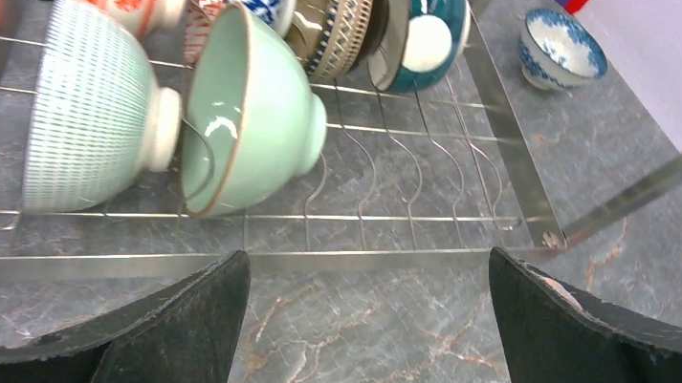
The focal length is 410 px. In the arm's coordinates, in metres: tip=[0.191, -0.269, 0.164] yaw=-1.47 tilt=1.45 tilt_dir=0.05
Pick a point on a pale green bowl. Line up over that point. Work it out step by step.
Pale green bowl: at (254, 109)
Going straight down, the gripper lands at: (284, 352)
Gap right in the image ≈ -0.048 m
Gap up in the image ≈ 0.076 m
Image right, in the arm's axes = (cos(yaw), sin(yaw)) = (cos(-1.47), sin(-1.47)) = (0.101, -0.995)
Image up, in the arm's axes = (-sin(yaw), cos(yaw)) = (0.995, 0.101)
Move = gap right × image right + gap up × image up = -0.048 × (0.101, -0.995) + 0.076 × (0.995, 0.101) = (0.071, 0.055) m
Goal = tip + move = (0.191, -0.269) + (0.071, 0.055) = (0.262, -0.214) m
Distance to move = √(0.071² + 0.055²) = 0.090 m
Lined up before the move (within 0.02 m)? 0.090 ≥ 0.02, so no
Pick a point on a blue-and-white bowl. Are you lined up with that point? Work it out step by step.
Blue-and-white bowl: at (547, 61)
Going straight down, the gripper lands at: (284, 352)
Gap right in the image ≈ 0.253 m
Gap up in the image ≈ 0.323 m
Image right, in the arm's axes = (cos(yaw), sin(yaw)) = (cos(-1.47), sin(-1.47)) = (0.101, -0.995)
Image up, in the arm's axes = (-sin(yaw), cos(yaw)) = (0.995, 0.101)
Move = gap right × image right + gap up × image up = 0.253 × (0.101, -0.995) + 0.323 × (0.995, 0.101) = (0.347, -0.219) m
Goal = tip + move = (0.191, -0.269) + (0.347, -0.219) = (0.538, -0.488) m
Distance to move = √(0.347² + (-0.219)²) = 0.410 m
Lined up (within 0.02 m)? 0.410 ≥ 0.02, so no
